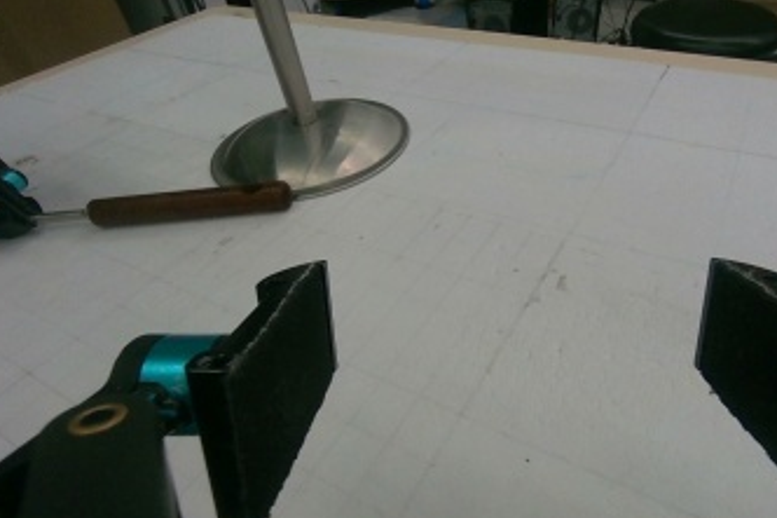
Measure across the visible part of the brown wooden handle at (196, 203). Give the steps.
True span ≈ 12.8 cm
Endpoints: (87, 215), (290, 194)
Apparent span = √((290 − 87)² + (215 − 194)²) = 204 px
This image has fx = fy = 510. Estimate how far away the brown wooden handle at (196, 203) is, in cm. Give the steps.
Depth = focal length × true span ÷ apparent span = 510 × 12.8 ÷ 204 = 32.0 cm
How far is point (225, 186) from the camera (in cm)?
32.1
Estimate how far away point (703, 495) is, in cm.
17.7
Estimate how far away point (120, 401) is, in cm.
6.3
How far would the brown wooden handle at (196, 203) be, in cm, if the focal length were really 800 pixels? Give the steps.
Depth = focal length × true span ÷ apparent span = 800 × 12.8 ÷ 204 = 50.2 cm
